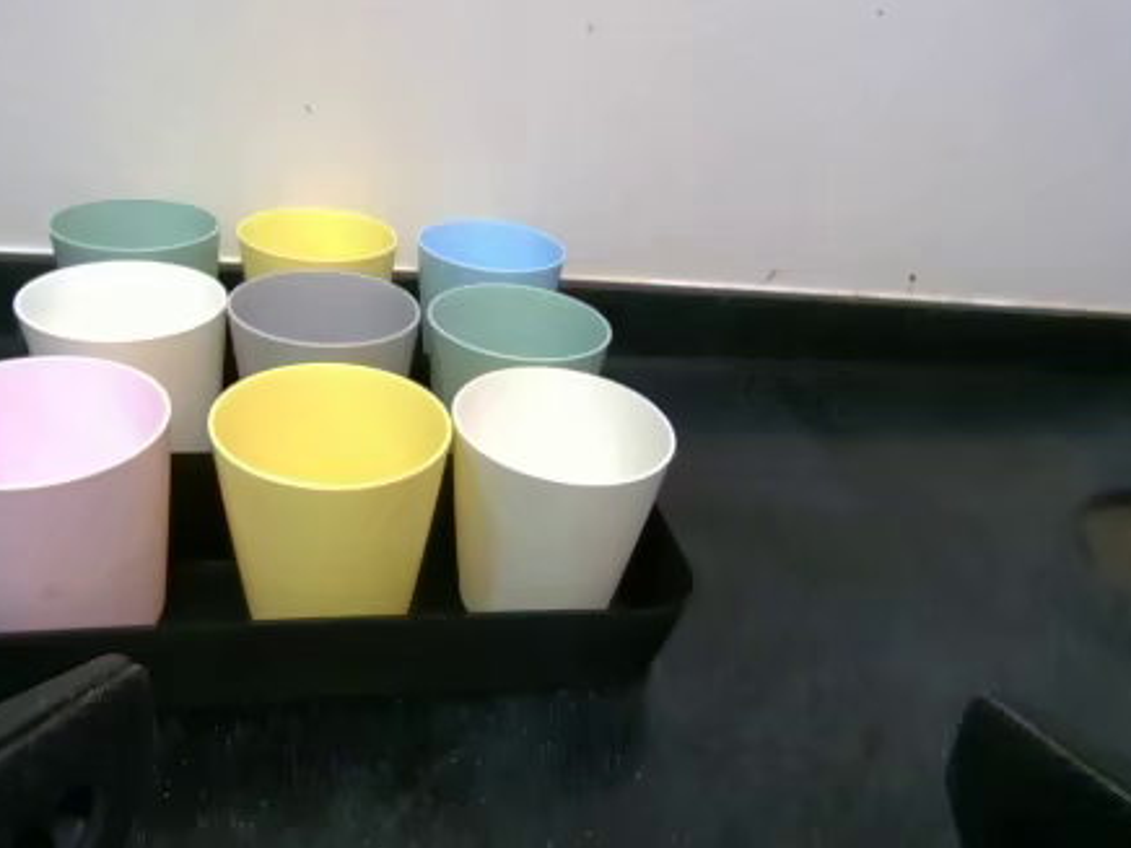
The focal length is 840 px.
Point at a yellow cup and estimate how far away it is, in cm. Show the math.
Location: (328, 429)
Edges: (327, 363), (339, 617)
Span in pixels = √((339 - 327)² + (617 - 363)²) = 254 px
Real span ≈ 8.4 cm
Distance from the camera = focal length · real span / span in pixels = 840 · 8.4 / 254 = 27.8 cm
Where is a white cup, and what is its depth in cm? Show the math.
Location: (564, 436)
Edges: (561, 370), (567, 609)
Span in pixels = √((567 - 561)² + (609 - 370)²) = 239 px
Real span ≈ 8.4 cm
Distance from the camera = focal length · real span / span in pixels = 840 · 8.4 / 239 = 29.5 cm
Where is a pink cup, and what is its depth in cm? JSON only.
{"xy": [27, 439], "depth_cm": 26.9}
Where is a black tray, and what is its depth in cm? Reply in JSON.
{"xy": [224, 659], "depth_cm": 25.8}
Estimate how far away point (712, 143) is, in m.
0.47
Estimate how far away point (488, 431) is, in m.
0.30
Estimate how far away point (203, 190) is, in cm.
44.1
